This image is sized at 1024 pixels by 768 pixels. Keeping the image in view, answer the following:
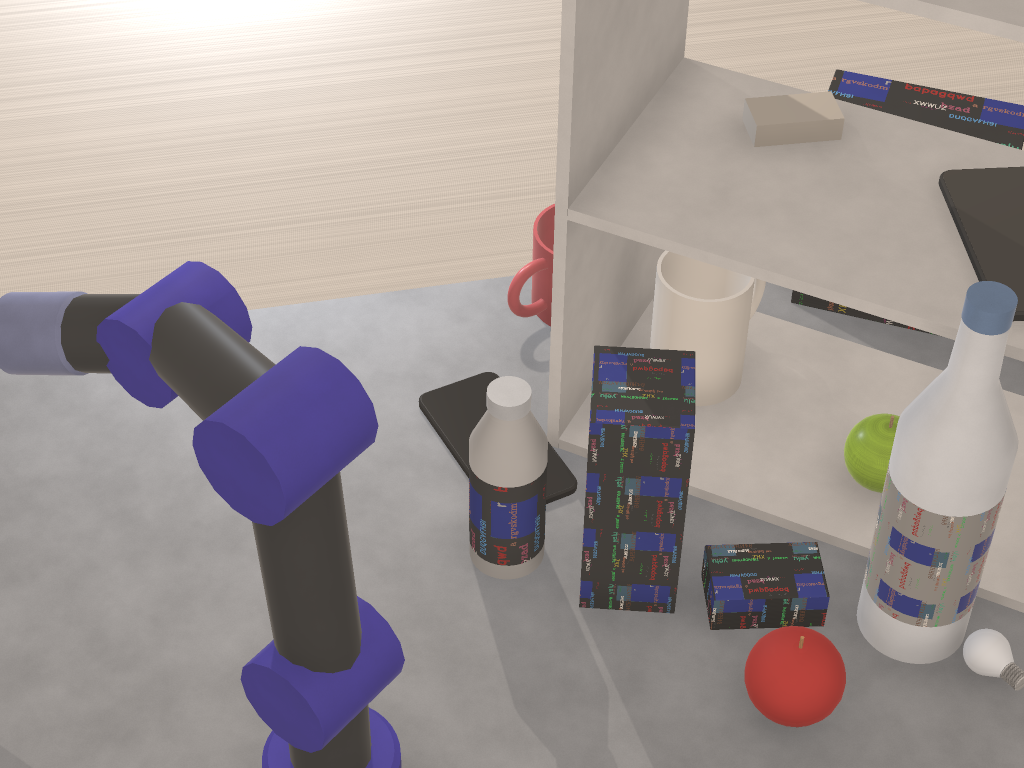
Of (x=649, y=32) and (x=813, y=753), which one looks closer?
(x=813, y=753)

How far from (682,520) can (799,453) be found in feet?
0.671

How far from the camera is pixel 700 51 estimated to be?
6.050 feet

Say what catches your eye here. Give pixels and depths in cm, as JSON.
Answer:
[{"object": "block", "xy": [793, 119], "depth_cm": 130.7}]

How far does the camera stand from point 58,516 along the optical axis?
1361 millimetres

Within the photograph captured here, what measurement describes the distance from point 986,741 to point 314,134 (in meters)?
0.917

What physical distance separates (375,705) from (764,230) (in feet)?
1.360

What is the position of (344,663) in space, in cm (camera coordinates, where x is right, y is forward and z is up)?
(-9.8, 107.8, -16.4)

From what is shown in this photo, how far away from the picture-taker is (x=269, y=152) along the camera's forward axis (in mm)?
1816

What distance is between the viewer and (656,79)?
1.351 m

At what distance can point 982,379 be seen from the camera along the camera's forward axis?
1.116 meters

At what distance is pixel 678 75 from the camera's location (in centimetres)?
137.9

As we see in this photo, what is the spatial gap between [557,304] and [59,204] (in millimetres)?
690

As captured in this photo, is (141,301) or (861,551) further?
(861,551)

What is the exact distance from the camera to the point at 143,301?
1159 mm

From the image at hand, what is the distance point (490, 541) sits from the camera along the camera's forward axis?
1.298 m

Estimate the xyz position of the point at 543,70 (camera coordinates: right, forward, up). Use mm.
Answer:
(31, 1819, 310)
